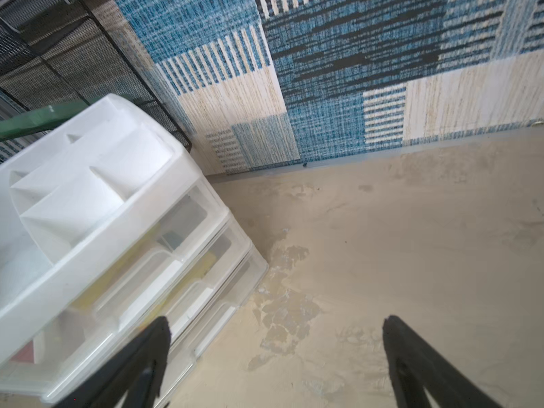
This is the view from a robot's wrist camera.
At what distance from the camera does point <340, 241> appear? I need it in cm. Around 36.1cm.
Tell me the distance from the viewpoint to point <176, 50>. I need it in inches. Around 15.9in.
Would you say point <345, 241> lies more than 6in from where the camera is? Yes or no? Yes.
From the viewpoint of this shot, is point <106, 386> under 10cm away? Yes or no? Yes.
